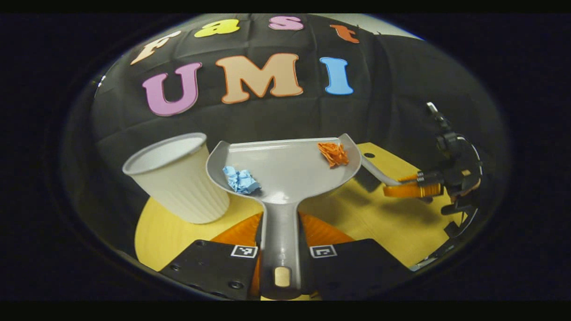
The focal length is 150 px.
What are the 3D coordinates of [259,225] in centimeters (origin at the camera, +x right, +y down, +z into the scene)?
(-1.9, 5.5, 10.2)

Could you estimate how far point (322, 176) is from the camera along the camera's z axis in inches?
6.81

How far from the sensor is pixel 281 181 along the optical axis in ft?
0.57

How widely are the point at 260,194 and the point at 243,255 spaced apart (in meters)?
0.10

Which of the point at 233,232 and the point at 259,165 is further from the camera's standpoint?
the point at 259,165

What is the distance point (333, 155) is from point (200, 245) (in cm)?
17.3

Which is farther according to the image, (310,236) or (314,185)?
(314,185)

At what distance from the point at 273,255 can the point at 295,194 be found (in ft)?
0.27

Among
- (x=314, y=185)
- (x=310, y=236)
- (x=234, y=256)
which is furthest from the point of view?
(x=314, y=185)

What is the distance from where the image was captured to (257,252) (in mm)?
65

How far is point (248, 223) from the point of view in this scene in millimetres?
104

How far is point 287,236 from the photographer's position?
0.340 feet

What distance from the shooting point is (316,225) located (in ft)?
0.34

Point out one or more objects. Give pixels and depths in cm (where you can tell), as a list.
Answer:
- orange paper ball (334,153): 18.0 cm
- blue paper ball (240,179)
- grey dustpan (284,168): 18.7 cm
- white ribbed bin (176,180)

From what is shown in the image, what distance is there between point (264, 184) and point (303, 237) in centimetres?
9.5

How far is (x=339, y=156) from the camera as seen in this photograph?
0.18m

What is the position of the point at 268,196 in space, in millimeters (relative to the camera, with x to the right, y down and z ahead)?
(-18, 45, 160)

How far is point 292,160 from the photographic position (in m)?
0.20
